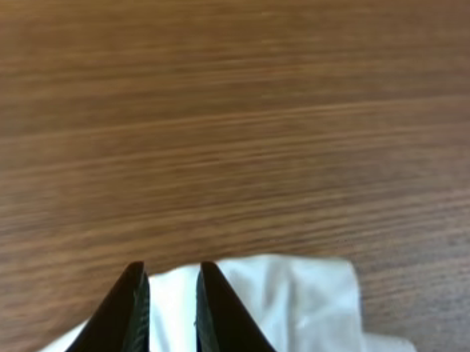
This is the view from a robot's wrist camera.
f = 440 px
Operator: What's the lateral misalignment of the white cloth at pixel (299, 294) relative to the jaws, in mm?
Robot: right 45 mm
Operator: What forward distance along the approach axis separates the fingertips from the white cloth, in mm?
Robot: approximately 43 mm
Operator: In the end effector frame, what up/down move lines me up with the white cloth, in mm?
Robot: down 48 mm
